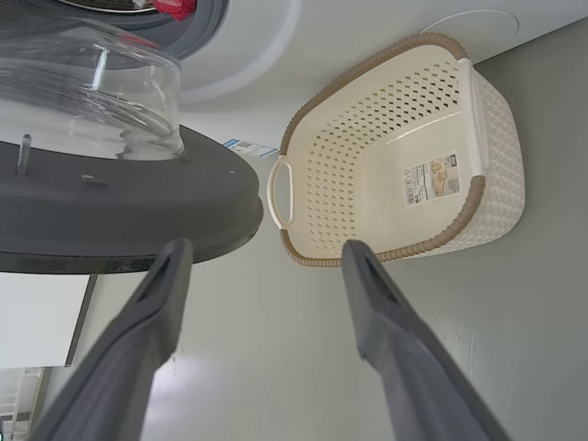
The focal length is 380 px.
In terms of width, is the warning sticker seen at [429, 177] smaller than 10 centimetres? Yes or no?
yes
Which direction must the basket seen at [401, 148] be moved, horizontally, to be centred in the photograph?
left
